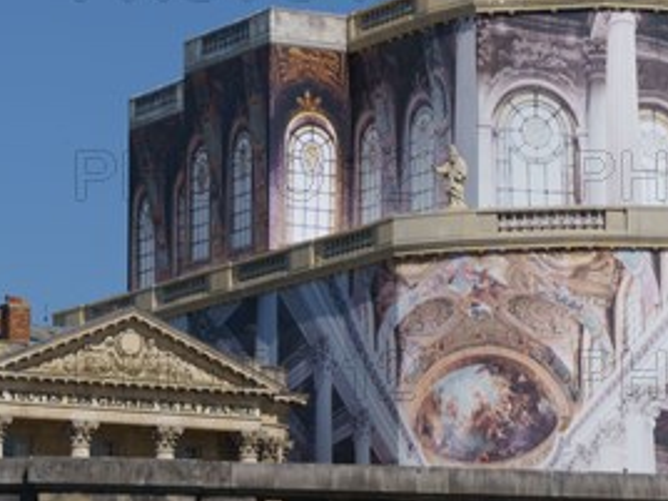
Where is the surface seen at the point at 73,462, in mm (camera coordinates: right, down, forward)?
(-875, 712, 13146)

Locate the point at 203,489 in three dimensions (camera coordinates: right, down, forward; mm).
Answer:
(-447, 817, 13359)

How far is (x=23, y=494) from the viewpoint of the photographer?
43.8 ft

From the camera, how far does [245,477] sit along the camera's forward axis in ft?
43.8

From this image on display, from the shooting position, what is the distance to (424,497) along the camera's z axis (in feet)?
44.1

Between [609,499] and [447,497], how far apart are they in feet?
1.85

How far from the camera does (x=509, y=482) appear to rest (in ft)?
44.0

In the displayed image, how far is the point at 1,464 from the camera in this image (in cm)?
1322

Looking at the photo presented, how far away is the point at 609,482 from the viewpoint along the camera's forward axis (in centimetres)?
1348

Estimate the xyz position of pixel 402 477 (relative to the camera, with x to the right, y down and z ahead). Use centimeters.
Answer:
(23, 77, 1336)

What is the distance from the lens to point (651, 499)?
44.5 ft

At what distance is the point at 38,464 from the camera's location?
520 inches

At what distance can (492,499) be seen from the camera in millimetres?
13449
